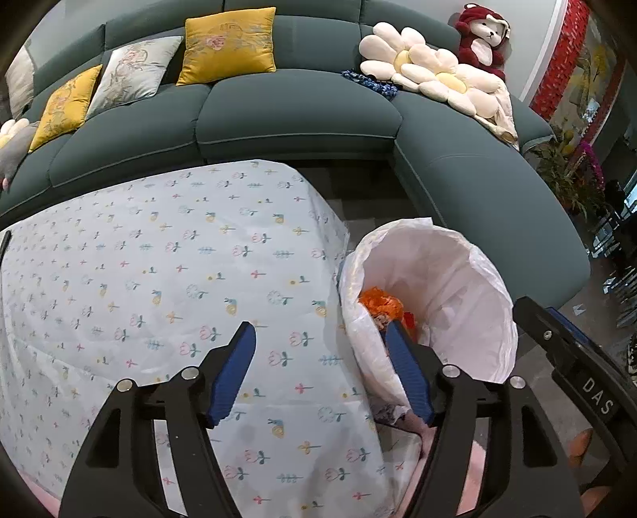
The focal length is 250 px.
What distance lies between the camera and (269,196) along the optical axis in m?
0.35

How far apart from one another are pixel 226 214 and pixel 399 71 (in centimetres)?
118.2

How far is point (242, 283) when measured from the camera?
269 mm

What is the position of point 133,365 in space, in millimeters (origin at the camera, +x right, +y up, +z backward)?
(-206, -119, -193)

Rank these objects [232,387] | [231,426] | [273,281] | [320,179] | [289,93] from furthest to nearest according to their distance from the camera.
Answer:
[320,179] > [289,93] > [273,281] > [231,426] > [232,387]

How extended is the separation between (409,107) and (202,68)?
855mm

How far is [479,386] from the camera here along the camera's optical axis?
2.67 inches

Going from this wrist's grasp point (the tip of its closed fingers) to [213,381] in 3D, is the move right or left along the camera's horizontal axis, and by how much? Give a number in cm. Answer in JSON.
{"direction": "left", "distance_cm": 3.7}

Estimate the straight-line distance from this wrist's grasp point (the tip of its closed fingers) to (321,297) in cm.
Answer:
14.0

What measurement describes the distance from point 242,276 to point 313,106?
0.65 meters

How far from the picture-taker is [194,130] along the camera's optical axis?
2.012 feet

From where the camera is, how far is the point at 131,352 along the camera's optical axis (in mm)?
200

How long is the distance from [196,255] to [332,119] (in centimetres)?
63.7

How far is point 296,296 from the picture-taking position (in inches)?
10.60

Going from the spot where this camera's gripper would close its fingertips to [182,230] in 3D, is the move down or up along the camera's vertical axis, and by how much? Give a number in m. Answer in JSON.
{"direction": "up", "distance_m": 0.073}

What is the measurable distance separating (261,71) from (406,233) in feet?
3.04

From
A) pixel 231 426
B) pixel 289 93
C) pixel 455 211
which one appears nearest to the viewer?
pixel 231 426

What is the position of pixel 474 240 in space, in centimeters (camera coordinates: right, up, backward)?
(36.6, 4.3, -49.5)

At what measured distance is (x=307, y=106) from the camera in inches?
26.46

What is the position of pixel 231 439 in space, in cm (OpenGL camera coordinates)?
(-8.4, -17.4, -17.7)

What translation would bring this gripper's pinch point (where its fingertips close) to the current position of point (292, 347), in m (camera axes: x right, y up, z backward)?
(-0.027, -0.056, -0.107)

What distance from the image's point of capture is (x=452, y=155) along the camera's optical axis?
607 mm

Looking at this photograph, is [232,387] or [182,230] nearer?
[232,387]

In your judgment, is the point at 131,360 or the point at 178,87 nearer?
the point at 131,360

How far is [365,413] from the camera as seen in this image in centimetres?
20.7

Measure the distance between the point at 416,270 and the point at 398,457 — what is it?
29.6 centimetres

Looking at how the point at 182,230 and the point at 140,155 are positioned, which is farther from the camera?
the point at 140,155
